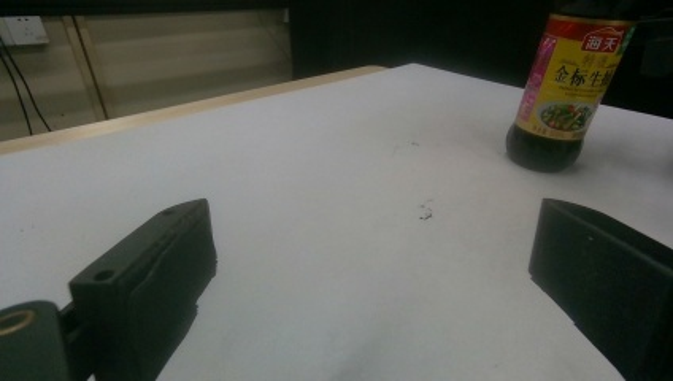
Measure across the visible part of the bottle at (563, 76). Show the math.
Physical span ~ 6.1 cm
Endpoints: (534, 64), (603, 94)
Span in pixels = sqrt((603 - 534)**2 + (94 - 64)**2) = 75 px
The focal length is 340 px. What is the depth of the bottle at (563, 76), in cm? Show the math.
Distance from the camera = focal length * physical span / span in pixels = 340 * 6.1 / 75 = 27.7 cm
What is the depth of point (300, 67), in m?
1.632
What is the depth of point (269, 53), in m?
1.744
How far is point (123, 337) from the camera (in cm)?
6.0
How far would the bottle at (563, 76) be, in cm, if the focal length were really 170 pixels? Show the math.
Distance from the camera = focal length * physical span / span in pixels = 170 * 6.1 / 75 = 13.8 cm
